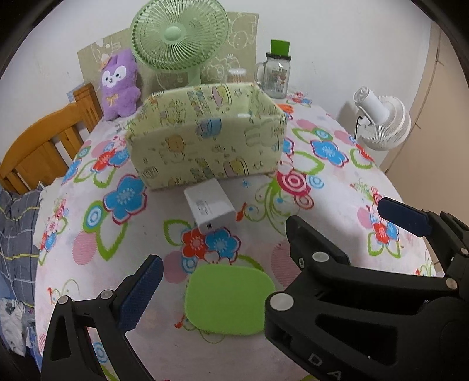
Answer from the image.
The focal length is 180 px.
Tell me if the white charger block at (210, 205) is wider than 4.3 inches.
No.
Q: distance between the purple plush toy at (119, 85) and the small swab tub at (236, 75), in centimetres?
34.6 centimetres.
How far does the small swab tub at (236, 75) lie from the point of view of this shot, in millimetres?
434 millimetres.
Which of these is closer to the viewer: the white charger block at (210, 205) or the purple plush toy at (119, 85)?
The white charger block.
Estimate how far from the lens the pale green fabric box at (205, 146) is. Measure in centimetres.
20.0 centimetres.
